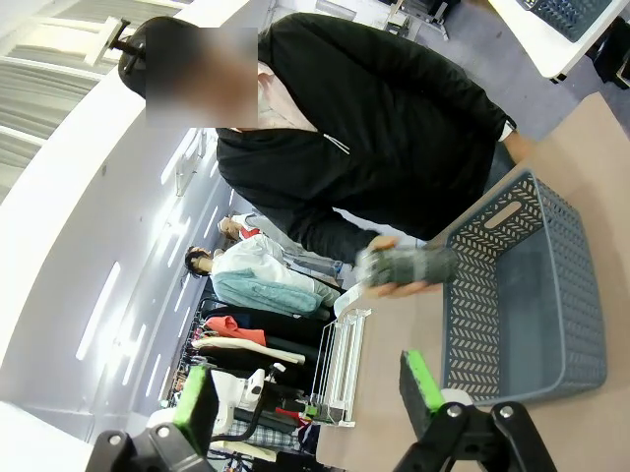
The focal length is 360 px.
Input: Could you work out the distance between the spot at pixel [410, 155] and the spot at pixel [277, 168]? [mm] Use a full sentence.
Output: The segment joining the spot at pixel [410, 155] and the spot at pixel [277, 168] has a length of 285 mm.
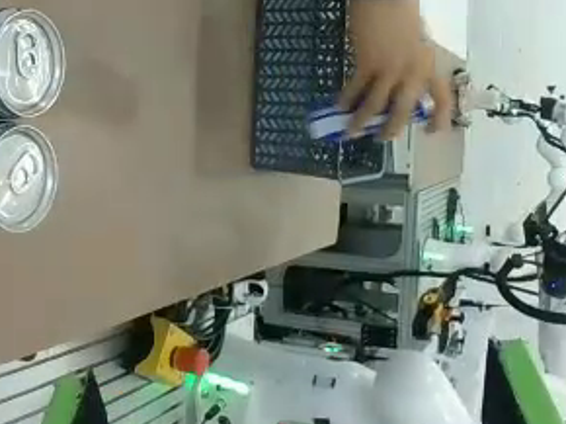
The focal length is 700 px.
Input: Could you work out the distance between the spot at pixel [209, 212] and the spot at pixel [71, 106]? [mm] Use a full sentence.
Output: The segment joining the spot at pixel [209, 212] and the spot at pixel [71, 106] has a length of 285 mm.
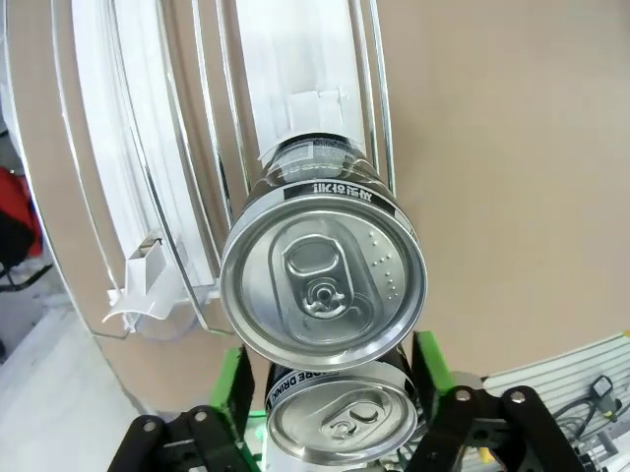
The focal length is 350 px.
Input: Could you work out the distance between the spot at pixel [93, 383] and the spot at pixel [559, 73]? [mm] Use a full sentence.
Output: The segment joining the spot at pixel [93, 383] and the spot at pixel [559, 73] has a length of 1783 mm.
